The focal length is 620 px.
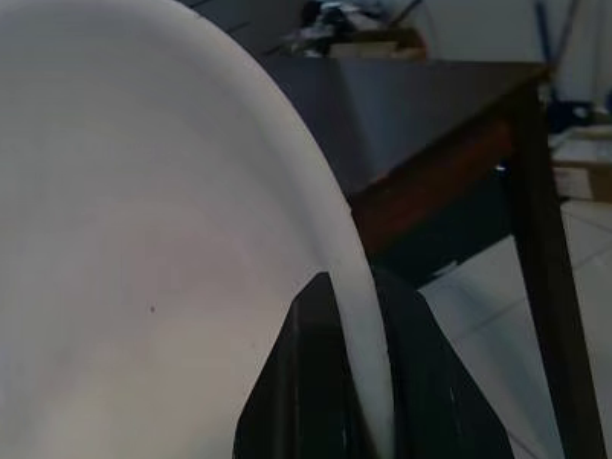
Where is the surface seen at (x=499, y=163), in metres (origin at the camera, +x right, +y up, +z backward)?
(0.193, 0.066, -0.628)

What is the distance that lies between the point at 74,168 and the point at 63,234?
0.055 ft

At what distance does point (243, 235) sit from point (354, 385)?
0.050 metres

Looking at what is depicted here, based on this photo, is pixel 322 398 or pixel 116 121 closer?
pixel 322 398

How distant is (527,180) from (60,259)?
22.38 inches

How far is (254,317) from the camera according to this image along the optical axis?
0.120 meters

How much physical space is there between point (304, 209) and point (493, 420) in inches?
1.31

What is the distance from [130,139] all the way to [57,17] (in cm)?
2.8

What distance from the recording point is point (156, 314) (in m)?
0.133

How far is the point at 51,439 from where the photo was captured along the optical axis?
14.0cm

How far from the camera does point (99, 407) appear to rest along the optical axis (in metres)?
0.138

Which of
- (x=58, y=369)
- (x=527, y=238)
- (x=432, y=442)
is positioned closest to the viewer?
(x=432, y=442)

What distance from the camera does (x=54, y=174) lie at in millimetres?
130

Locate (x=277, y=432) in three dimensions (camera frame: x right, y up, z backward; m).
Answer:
(-0.003, -0.022, -0.068)

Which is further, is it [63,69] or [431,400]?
[63,69]

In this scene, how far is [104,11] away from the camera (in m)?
0.093

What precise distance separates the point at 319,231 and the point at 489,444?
0.031 meters

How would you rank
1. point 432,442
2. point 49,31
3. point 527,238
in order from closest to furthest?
point 432,442, point 49,31, point 527,238

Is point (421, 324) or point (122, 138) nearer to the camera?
point (421, 324)

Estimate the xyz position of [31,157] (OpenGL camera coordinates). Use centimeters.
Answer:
(-5.8, 1.5, -12.8)

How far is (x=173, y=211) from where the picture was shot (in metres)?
0.126

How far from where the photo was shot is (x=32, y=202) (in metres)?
0.134

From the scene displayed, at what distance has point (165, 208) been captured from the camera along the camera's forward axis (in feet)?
0.415
